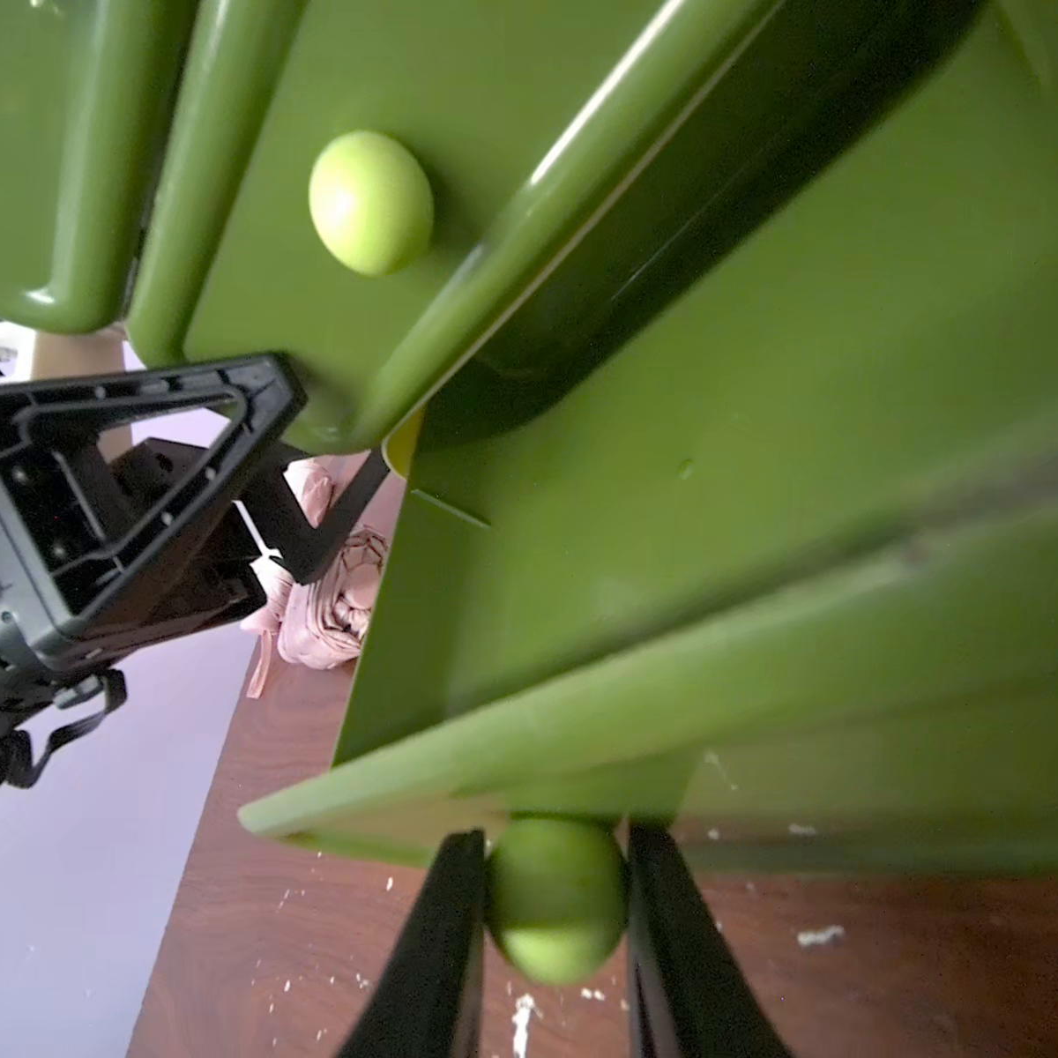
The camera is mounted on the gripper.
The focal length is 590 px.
true width of the round knob at (373, 200) = 2.3 cm.
